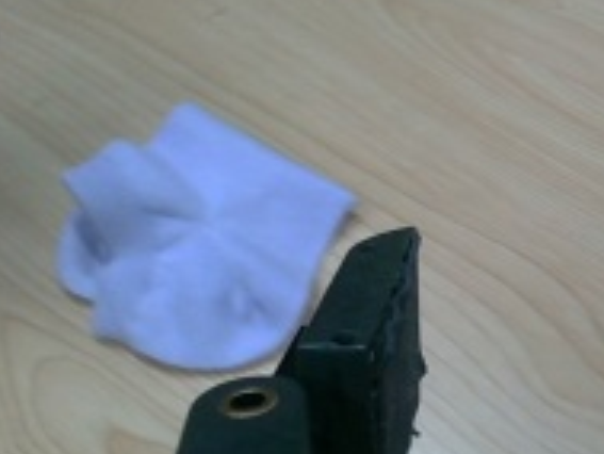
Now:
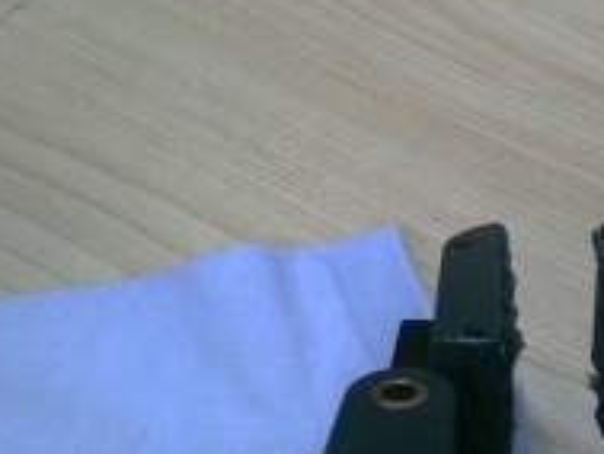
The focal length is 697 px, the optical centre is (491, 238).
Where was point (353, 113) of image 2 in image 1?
[414, 102]
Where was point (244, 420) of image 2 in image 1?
[324, 239]
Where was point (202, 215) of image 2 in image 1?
[317, 141]
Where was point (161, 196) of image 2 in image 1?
[294, 128]
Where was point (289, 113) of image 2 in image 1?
[377, 96]
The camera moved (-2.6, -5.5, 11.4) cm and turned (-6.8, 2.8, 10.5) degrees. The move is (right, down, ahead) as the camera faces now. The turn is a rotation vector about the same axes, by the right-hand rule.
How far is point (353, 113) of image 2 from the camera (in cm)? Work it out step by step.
Match in image 1: (414, 102)
Lens distortion: small
With the camera's turn undone = (414, 102) rotated by (6.8, -2.8, -10.5) degrees = (344, 33)
Parallax in y = 33 − 113 = -80 px
Pixels from centre = 33 − 238 = -205 px
Depth = (focal length × move down − pixels from centre × move ahead) / parallax = (697 × (-5.5) − (-205) × 11.4) / (-80) = (-3833.5 − (-2337)) / (-80) = -1496.5 / (-80) = 18.7 cm
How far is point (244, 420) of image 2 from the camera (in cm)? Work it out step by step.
Match in image 1: (324, 239)
Lens distortion: small
With the camera's turn undone = (324, 239) rotated by (6.8, -2.8, -10.5) degrees = (282, 190)
Parallax in y = 190 − 420 = -230 px
Pixels from centre = 190 − 238 = -48 px
Depth = (focal length × move down − pixels from centre × move ahead) / parallax = (697 × (-5.5) − (-48) × 11.4) / (-230) = (-3833.5 − (-547.2)) / (-230) = -3286.3 / (-230) = 14.3 cm
